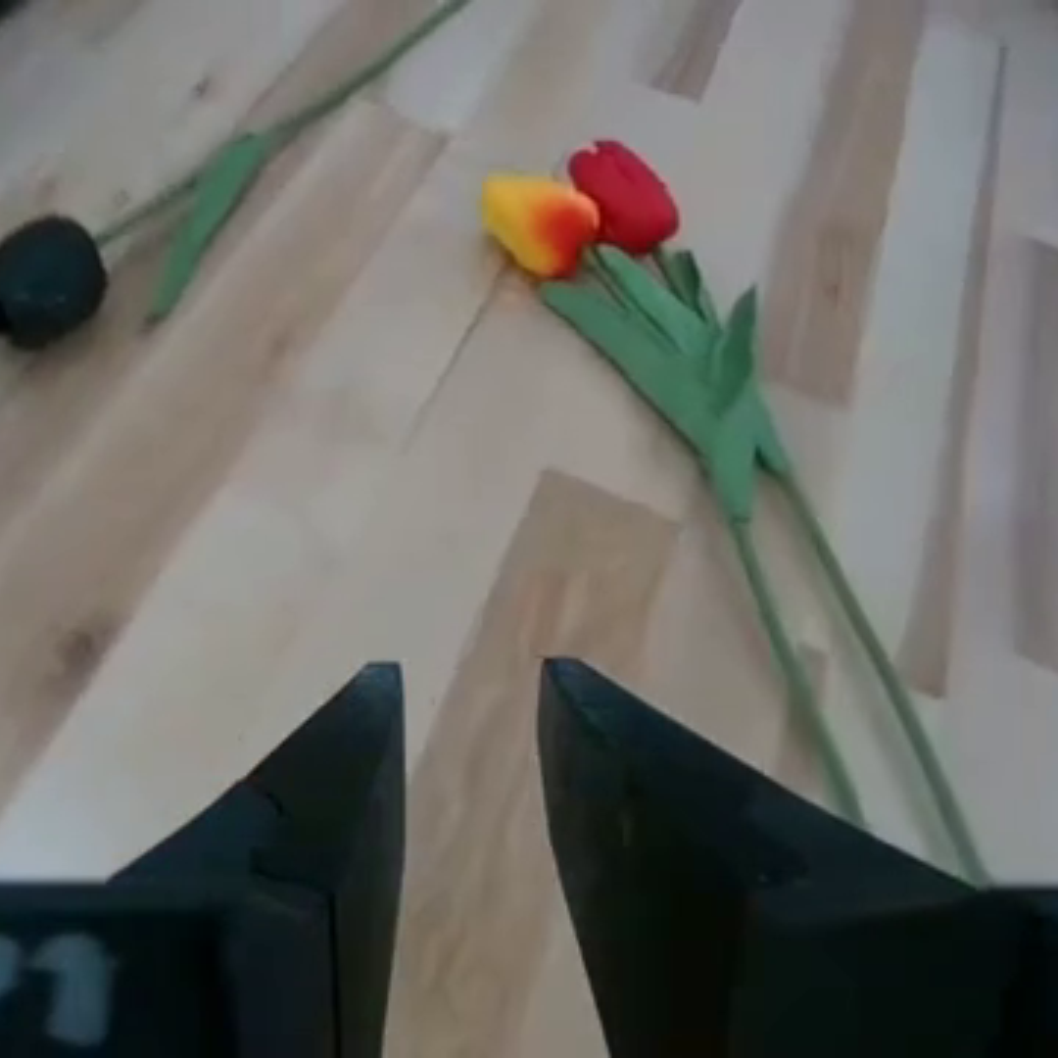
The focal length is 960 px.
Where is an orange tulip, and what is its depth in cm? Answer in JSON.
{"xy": [542, 216], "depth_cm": 33.3}
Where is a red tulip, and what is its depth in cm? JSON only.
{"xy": [612, 174], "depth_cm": 34.0}
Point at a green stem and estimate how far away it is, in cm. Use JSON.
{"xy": [789, 483], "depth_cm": 31.0}
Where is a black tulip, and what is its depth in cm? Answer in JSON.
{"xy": [30, 295], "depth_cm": 28.5}
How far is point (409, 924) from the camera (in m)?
0.229
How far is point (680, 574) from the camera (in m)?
0.290
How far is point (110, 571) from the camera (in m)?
0.269
